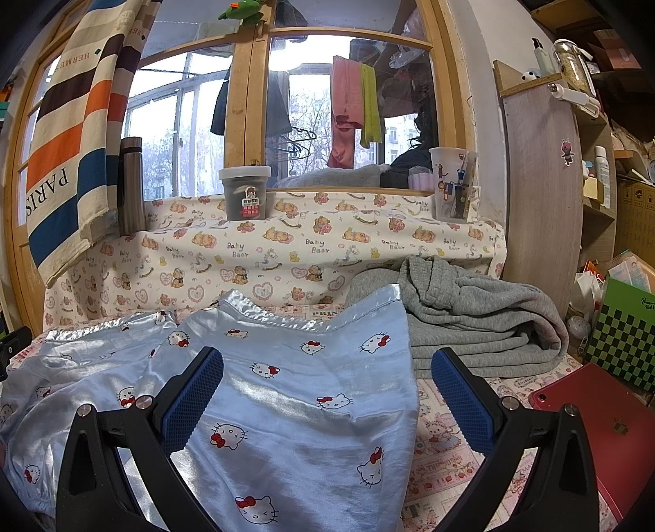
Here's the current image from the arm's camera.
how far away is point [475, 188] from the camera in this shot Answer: 53.1cm
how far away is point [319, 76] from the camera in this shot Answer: 134.7cm
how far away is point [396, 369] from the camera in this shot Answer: 20.1cm
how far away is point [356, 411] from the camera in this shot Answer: 18.2cm
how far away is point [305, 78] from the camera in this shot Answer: 136.3cm
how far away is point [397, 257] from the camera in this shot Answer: 41.4cm
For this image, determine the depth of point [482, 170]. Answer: 51.5cm
